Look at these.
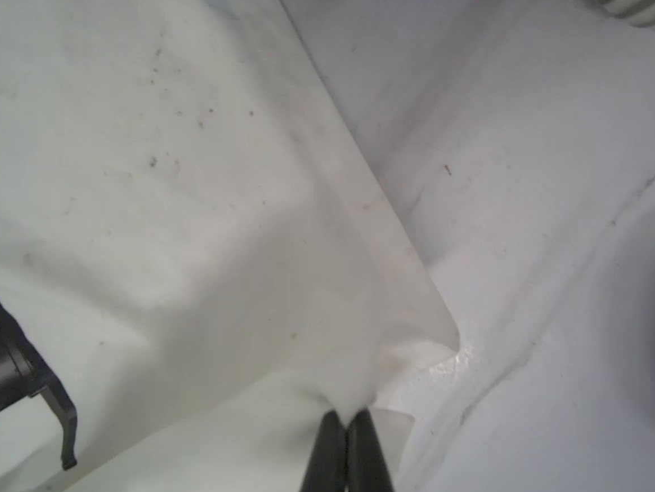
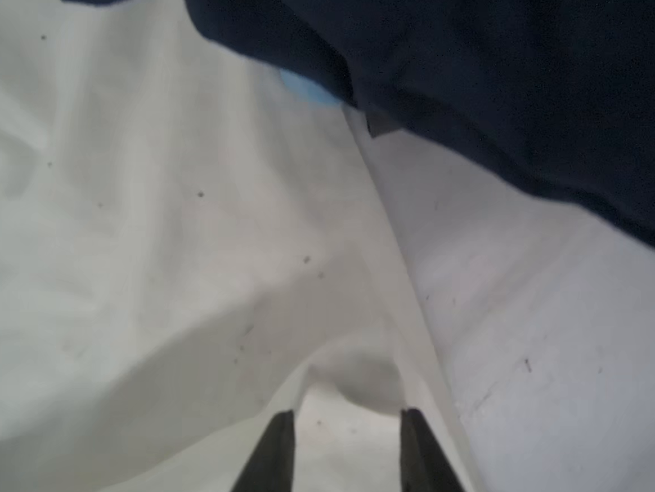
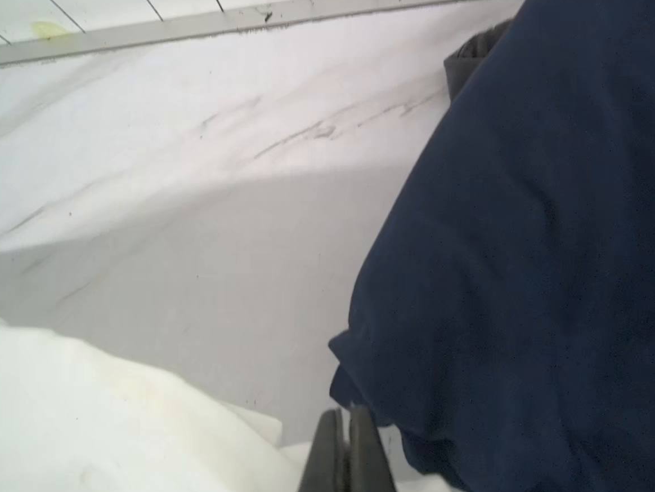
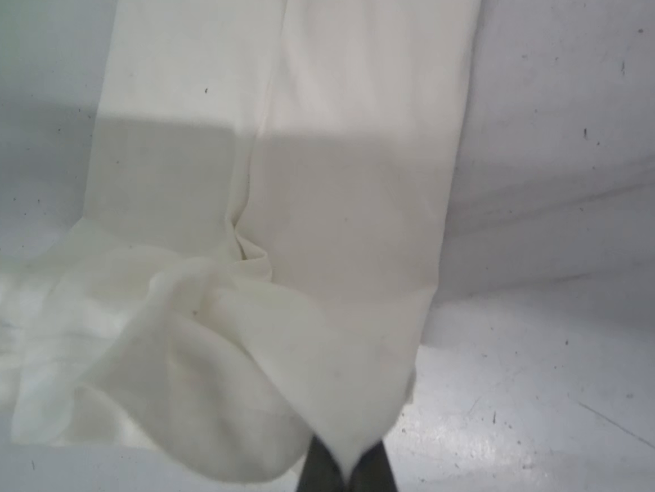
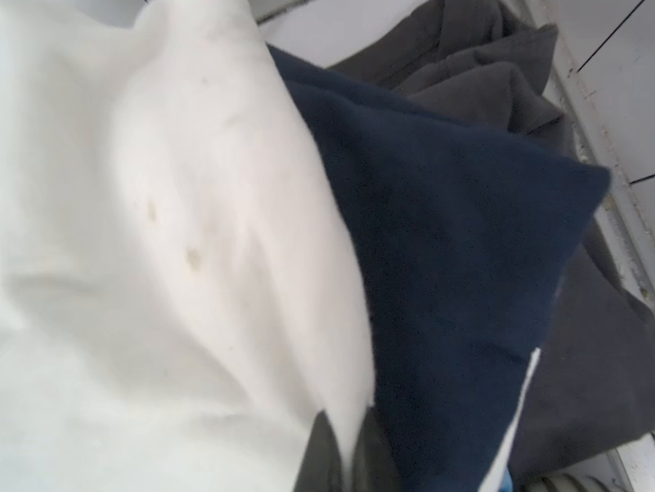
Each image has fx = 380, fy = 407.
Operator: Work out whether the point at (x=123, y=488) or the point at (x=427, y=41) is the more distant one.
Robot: The point at (x=427, y=41)
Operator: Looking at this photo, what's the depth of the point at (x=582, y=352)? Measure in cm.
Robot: 17.3 centimetres
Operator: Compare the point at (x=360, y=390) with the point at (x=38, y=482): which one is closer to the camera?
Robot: The point at (x=360, y=390)
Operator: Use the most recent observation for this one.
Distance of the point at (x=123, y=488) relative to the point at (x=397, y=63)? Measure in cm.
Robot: 22.8 centimetres
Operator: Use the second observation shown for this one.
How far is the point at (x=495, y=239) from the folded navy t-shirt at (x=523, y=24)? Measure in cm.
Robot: 9.0 centimetres
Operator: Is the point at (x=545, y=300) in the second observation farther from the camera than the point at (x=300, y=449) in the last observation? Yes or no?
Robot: Yes
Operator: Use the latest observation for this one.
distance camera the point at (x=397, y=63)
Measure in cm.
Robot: 22.8 centimetres
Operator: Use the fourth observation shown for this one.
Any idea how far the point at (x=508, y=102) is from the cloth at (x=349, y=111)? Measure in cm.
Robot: 8.0 centimetres
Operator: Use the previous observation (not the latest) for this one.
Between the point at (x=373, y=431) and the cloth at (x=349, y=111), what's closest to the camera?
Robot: The point at (x=373, y=431)
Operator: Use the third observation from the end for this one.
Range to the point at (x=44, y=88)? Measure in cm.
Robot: 32.8 centimetres
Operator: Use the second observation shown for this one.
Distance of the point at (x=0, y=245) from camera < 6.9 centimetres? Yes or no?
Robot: No
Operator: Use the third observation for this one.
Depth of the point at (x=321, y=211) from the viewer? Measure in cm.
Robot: 26.3 centimetres
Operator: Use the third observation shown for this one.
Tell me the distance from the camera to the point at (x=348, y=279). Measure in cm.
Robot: 25.2 centimetres
